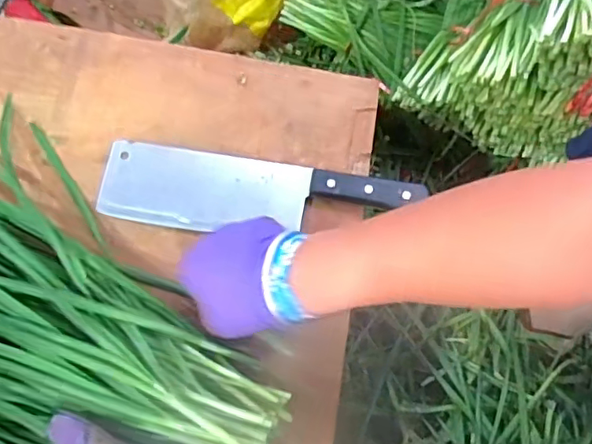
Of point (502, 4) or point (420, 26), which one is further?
point (420, 26)

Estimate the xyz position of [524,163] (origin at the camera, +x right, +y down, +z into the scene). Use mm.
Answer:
(288, -74, 723)

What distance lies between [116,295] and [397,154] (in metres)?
0.474

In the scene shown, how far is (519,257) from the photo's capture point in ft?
1.001

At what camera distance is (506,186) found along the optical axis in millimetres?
322

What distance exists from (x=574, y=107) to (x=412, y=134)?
8.74 inches

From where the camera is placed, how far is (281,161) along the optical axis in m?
0.501

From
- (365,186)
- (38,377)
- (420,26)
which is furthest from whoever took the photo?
(420,26)

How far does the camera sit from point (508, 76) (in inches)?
23.23

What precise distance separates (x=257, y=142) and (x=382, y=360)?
0.280m

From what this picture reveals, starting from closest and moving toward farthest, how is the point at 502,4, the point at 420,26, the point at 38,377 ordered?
the point at 38,377 → the point at 502,4 → the point at 420,26

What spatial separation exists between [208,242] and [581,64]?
398mm

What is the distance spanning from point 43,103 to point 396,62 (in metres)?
0.430

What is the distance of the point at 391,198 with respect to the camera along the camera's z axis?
48.0cm

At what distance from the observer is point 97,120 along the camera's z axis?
51.0 centimetres

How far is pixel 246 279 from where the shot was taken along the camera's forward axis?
37.7cm

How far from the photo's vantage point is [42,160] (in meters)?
0.497

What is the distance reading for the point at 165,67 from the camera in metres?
0.532

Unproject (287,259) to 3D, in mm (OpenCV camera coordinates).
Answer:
(-5, 24, 363)

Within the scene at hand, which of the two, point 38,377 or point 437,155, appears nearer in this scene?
point 38,377

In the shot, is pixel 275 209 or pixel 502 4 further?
pixel 502 4

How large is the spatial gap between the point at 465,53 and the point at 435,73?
52mm

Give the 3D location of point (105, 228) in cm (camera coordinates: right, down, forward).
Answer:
(-15.8, 0.6, 47.7)
